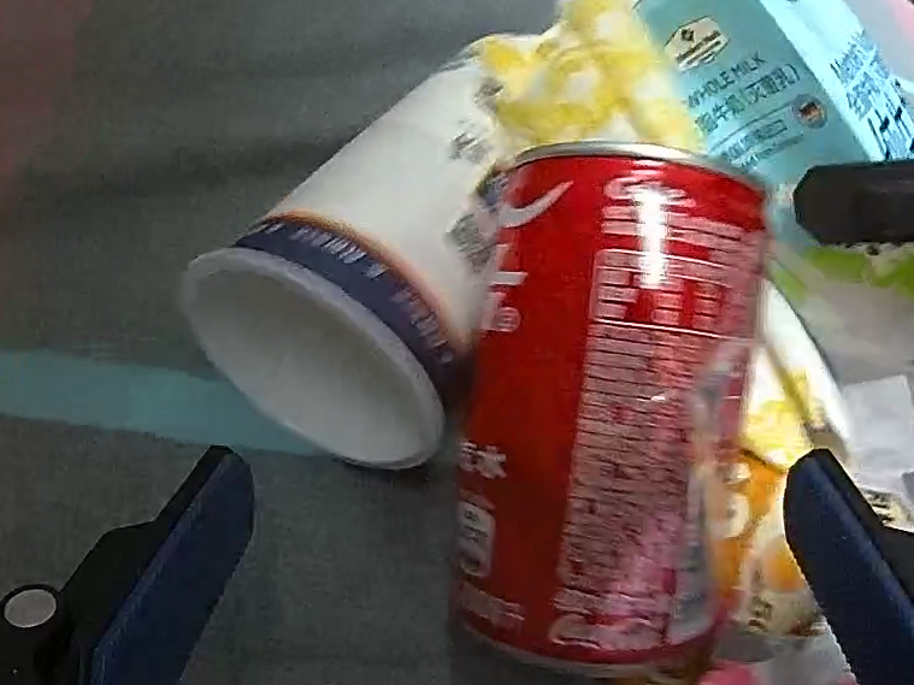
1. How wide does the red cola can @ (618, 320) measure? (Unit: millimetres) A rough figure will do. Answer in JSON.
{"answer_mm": 50}
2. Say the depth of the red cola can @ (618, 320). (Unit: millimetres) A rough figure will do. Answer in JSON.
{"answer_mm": 124}
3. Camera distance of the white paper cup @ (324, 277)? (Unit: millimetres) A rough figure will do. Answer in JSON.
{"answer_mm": 126}
